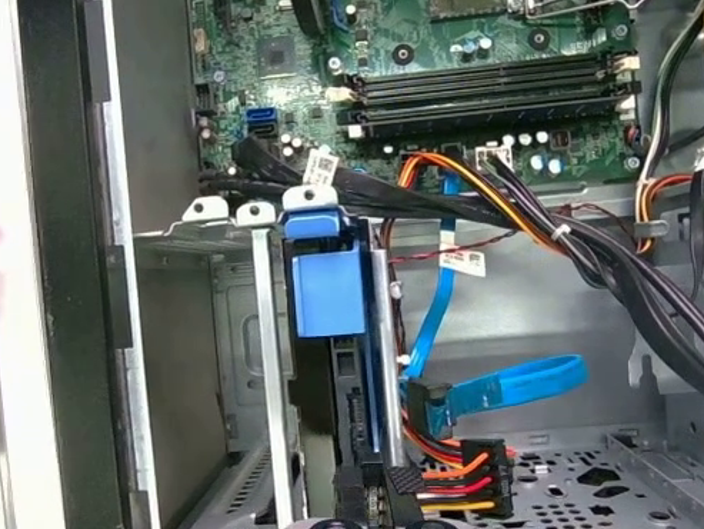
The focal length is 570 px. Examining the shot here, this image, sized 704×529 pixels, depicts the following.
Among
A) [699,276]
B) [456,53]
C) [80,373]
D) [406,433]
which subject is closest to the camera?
[80,373]

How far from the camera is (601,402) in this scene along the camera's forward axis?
330 millimetres

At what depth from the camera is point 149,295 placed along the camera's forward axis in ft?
0.772

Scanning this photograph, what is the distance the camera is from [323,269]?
17.9 centimetres

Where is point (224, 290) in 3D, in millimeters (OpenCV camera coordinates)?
(-76, 16, 337)

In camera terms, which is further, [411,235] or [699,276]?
[411,235]

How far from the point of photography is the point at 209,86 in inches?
12.48

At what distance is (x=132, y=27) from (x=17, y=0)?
0.074m

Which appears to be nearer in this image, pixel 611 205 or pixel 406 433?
pixel 406 433

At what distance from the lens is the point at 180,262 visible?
281 mm

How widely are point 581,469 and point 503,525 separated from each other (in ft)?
0.250

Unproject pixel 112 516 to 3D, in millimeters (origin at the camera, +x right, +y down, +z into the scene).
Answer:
(-72, 76, 166)

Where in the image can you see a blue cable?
[499,389]

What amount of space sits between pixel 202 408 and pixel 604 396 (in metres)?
0.228

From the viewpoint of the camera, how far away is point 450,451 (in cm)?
18.4

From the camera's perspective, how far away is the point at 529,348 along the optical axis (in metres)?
0.332

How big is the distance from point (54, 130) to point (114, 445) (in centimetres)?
9.6

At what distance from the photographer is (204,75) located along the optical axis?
325 millimetres
